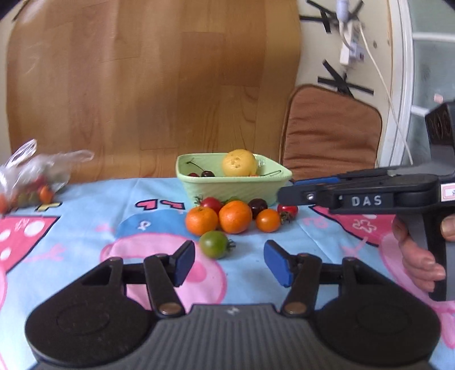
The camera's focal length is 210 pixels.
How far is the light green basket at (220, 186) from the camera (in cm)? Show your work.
Actual size ≈ 15.8 cm
Edges: (176, 174), (287, 181)
Size in the image = sqrt((287 - 176)^2 + (181 - 174)^2) = 111 px
Depth = focal length * actual size / size in the image = 210 * 15.8 / 111 = 29.9 cm
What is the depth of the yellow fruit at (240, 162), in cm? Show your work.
Actual size ≈ 6.4 cm
Edges: (222, 162), (256, 162)
Size in the image = 256 - 222 = 34 px
Depth = focal length * actual size / size in the image = 210 * 6.4 / 34 = 39.5 cm
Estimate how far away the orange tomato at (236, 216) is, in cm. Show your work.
Actual size ≈ 4.0 cm
Edges: (220, 223), (251, 211)
Size in the image = sqrt((251 - 220)^2 + (223 - 211)^2) = 33 px
Depth = focal length * actual size / size in the image = 210 * 4.0 / 33 = 25.5 cm
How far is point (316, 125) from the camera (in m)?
0.487
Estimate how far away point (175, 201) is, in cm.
32.5
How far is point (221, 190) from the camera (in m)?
0.282
